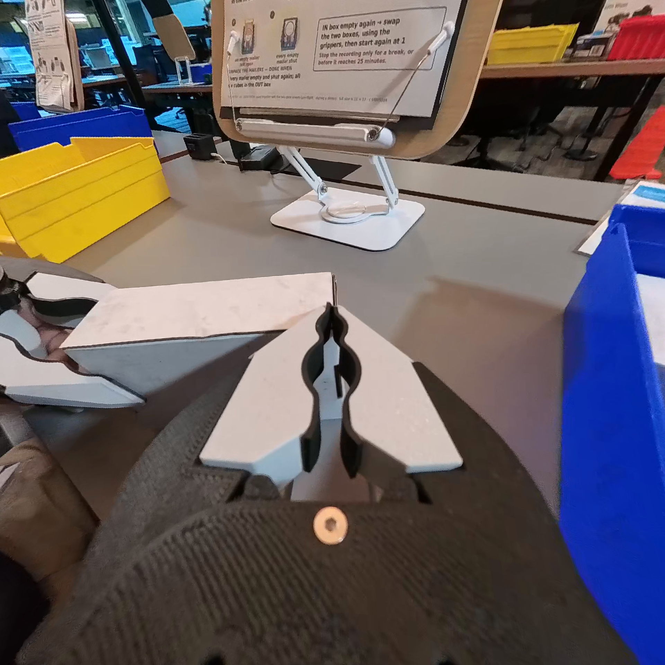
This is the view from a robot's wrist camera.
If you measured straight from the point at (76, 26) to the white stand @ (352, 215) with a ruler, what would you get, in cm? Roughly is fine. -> 655
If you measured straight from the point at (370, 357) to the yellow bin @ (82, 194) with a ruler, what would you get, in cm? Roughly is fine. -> 57
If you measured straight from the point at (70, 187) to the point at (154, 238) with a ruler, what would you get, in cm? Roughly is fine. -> 12
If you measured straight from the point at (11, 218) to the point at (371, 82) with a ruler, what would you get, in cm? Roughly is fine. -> 47
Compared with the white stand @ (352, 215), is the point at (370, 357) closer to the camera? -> yes
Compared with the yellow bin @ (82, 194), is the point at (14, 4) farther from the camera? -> yes
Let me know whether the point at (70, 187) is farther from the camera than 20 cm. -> yes
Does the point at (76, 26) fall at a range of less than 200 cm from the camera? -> no
